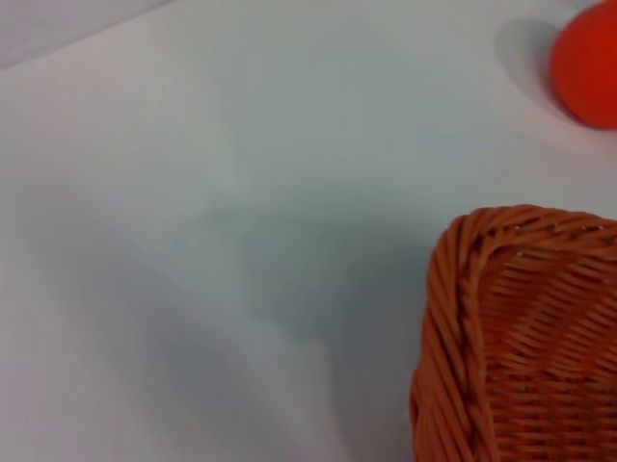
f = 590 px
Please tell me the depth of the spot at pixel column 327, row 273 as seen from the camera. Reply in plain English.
31.1 centimeters.
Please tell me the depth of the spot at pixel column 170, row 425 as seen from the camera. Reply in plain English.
26.9 centimeters.
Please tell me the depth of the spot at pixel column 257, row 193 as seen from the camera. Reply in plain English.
32.7 centimeters.
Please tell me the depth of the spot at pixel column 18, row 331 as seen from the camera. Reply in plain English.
27.9 centimeters.
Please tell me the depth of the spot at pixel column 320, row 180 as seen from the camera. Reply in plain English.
33.7 centimeters.
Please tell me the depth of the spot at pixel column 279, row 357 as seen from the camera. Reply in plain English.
28.8 centimeters.
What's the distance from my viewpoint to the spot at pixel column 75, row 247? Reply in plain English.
Its depth is about 30.0 centimeters.
